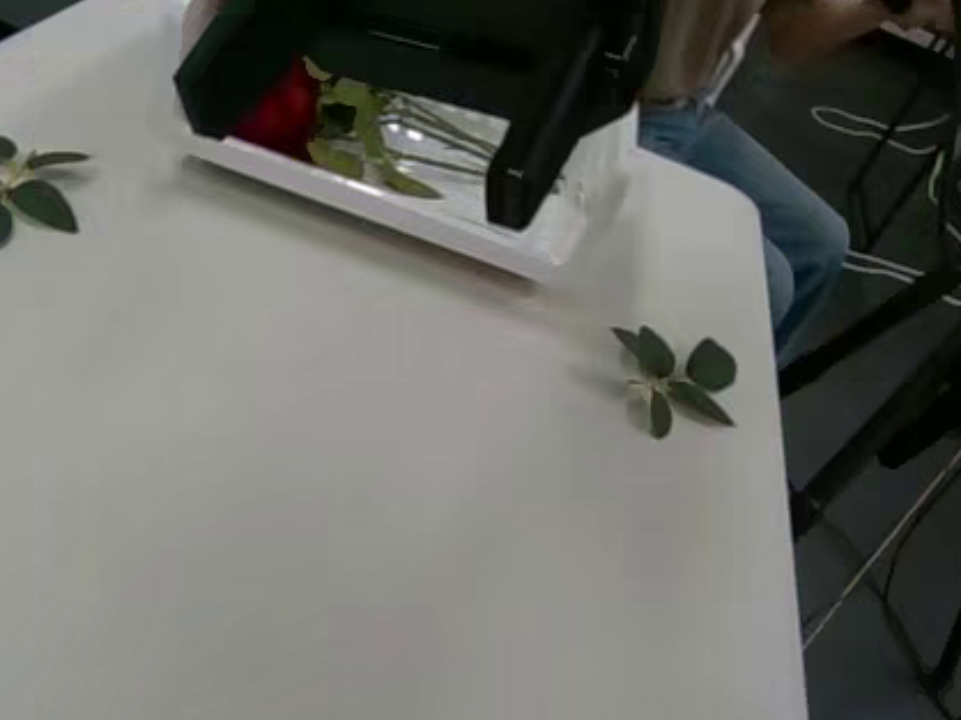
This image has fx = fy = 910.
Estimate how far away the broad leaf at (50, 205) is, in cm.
62.0
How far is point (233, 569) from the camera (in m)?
0.470
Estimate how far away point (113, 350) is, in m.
0.555
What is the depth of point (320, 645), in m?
0.453
